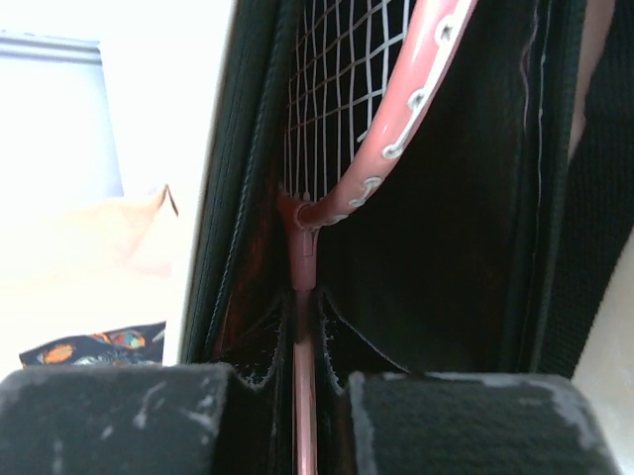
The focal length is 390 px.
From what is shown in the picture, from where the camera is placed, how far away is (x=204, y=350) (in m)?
0.10

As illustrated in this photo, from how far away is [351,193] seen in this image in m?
0.10

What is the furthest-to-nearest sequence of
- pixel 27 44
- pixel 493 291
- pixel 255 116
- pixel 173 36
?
pixel 27 44 > pixel 173 36 > pixel 493 291 > pixel 255 116

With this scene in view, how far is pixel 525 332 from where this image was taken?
0.12 meters

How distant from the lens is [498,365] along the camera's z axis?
4.88 inches

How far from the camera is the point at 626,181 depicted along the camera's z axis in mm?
93

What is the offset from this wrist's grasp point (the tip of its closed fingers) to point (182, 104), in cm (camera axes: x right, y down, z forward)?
(-11.6, -14.2, 19.4)

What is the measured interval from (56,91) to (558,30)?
771 mm

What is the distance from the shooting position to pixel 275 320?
10.4 centimetres

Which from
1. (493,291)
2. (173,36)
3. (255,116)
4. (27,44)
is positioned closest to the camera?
(255,116)

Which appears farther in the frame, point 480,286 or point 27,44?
point 27,44

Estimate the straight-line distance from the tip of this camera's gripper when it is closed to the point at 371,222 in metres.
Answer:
0.04

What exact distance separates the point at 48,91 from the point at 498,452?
81.1 centimetres

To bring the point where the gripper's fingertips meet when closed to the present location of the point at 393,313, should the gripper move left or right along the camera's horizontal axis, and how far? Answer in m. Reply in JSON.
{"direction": "right", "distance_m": 0.035}

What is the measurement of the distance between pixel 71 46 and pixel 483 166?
2.491 feet

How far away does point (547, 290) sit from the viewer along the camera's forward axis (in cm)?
11.0

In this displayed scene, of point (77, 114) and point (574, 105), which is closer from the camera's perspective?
point (574, 105)

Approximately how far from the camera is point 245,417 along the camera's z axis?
3.7 cm

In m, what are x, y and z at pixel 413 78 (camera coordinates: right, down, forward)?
(0.018, -0.031, 0.073)

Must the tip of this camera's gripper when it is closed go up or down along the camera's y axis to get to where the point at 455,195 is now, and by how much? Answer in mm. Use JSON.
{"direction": "up", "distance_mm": 35}

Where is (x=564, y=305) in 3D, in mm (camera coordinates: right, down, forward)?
(70, 18, 108)

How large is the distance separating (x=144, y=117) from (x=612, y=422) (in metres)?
0.50

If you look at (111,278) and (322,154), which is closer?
(322,154)

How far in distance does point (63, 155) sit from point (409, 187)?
0.70 m

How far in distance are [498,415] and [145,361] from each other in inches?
17.39

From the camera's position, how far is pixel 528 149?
0.11m

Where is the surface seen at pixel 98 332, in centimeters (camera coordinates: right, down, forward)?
(-19.7, 8.3, 34.8)
